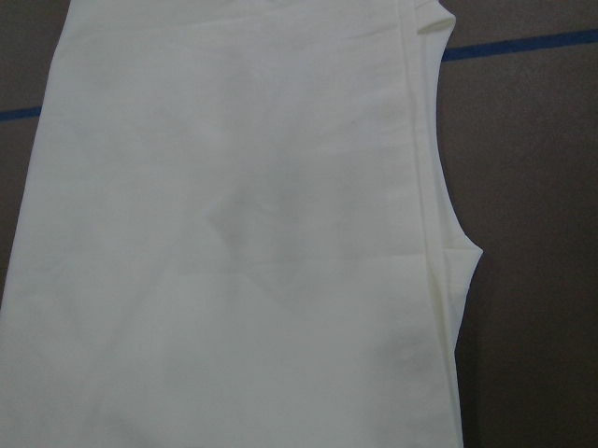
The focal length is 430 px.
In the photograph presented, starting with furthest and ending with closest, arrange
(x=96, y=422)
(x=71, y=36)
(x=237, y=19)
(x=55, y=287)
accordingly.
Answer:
(x=71, y=36)
(x=237, y=19)
(x=55, y=287)
(x=96, y=422)

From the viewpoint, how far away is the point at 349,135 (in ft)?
0.972

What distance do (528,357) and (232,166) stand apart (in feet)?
0.722

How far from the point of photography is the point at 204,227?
0.983 ft

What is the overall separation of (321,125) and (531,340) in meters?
0.185

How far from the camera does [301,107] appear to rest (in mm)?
314

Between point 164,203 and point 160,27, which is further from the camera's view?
point 160,27

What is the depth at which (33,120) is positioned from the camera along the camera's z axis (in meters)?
0.385

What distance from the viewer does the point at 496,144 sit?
0.879 feet

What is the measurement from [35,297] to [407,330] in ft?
0.879

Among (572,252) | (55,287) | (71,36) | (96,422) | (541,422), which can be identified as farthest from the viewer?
(71,36)

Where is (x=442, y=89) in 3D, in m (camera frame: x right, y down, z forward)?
(0.095, -0.090, 0.290)

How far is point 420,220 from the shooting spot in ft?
0.866

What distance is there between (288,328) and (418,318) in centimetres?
7.7

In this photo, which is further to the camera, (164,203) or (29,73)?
(29,73)

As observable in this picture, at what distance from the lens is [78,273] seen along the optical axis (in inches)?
12.36

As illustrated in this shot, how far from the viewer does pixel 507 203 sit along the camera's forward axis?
0.834 feet

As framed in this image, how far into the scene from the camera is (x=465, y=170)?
0.878 ft

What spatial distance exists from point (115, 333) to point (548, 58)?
0.337m

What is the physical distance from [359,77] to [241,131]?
3.70 inches

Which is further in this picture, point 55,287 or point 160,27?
point 160,27

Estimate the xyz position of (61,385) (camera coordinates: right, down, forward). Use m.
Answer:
(-0.160, 0.110, 0.289)

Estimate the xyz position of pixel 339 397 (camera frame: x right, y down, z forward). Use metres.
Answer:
(0.022, 0.099, 0.244)
